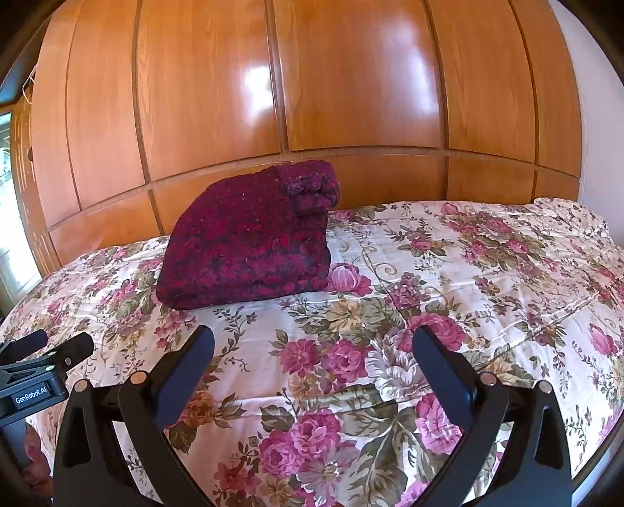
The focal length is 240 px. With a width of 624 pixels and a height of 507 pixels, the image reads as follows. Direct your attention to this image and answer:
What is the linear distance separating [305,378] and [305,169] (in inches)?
11.15

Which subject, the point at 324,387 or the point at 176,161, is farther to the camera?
the point at 176,161

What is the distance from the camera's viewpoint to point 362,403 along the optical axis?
13.9 centimetres

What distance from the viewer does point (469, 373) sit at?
0.215 ft

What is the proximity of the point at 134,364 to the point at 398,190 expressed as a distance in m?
0.603

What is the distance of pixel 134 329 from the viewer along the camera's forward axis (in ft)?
0.776

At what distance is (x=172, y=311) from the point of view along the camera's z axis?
0.864 ft

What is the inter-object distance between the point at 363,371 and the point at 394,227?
0.974ft

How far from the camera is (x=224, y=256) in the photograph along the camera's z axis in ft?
0.726

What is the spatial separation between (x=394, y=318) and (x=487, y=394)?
164 mm

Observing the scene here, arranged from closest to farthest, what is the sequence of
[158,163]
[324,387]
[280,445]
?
1. [280,445]
2. [324,387]
3. [158,163]

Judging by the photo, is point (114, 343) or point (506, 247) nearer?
point (114, 343)

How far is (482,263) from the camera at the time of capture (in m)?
0.287

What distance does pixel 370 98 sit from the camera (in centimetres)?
43.2

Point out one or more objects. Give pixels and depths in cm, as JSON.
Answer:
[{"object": "bedspread", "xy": [449, 281], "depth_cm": 26.0}]

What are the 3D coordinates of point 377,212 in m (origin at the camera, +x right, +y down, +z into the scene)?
(0.140, -0.105, 0.490)

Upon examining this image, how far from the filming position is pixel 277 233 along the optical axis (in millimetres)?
226

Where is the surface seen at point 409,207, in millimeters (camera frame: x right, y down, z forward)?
(216, -121, 488)
